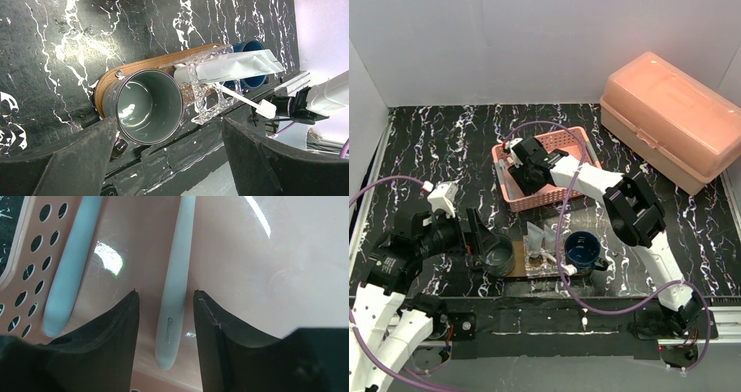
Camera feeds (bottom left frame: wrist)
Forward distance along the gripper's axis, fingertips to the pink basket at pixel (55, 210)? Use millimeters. 6mm
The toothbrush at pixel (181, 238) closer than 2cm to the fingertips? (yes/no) no
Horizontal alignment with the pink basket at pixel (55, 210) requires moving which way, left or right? left
